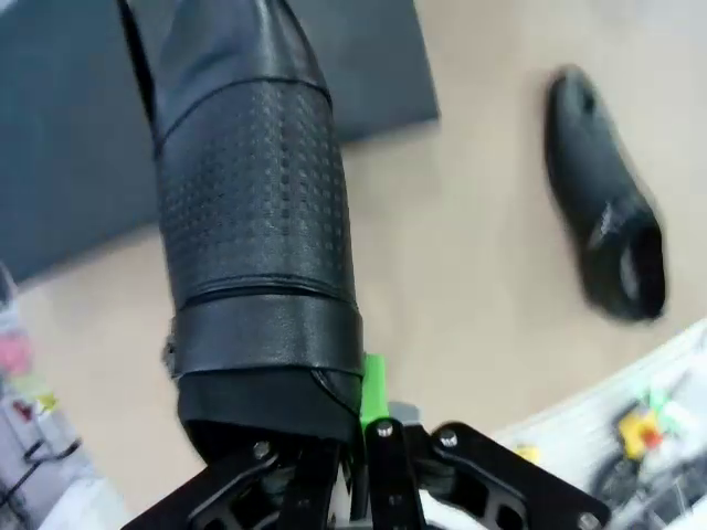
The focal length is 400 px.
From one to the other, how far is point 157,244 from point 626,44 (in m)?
0.596

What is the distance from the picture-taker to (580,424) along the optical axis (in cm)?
62.1

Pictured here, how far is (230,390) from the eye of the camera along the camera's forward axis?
0.356ft

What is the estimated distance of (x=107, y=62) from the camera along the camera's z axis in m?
0.241

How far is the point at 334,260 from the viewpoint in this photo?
0.128 metres

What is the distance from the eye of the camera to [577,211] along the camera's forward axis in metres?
0.362

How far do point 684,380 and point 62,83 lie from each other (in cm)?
105.3

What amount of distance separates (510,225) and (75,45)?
1.444ft

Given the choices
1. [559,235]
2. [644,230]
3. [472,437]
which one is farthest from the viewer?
[559,235]

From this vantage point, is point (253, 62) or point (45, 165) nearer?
point (253, 62)

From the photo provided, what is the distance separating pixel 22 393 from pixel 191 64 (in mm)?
1687

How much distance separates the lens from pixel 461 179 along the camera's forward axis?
14.99 inches

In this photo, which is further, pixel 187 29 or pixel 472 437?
pixel 187 29

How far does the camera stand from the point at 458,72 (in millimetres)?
359

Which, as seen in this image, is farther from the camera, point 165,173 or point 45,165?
point 45,165

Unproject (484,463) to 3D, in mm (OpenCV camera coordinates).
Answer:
(32, 48, 89)

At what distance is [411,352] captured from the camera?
410 millimetres

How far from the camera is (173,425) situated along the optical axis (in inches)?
15.80

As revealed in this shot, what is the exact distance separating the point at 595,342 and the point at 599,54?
1.159ft

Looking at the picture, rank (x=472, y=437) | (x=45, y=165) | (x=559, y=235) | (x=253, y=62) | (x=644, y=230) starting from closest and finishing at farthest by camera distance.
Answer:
(x=472, y=437), (x=253, y=62), (x=45, y=165), (x=644, y=230), (x=559, y=235)

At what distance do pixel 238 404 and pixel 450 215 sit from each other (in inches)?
12.63

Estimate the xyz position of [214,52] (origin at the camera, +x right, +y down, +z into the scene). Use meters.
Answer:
(-0.054, -0.084, 0.132)

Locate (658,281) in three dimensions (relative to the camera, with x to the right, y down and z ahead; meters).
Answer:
(0.315, 0.011, 0.333)
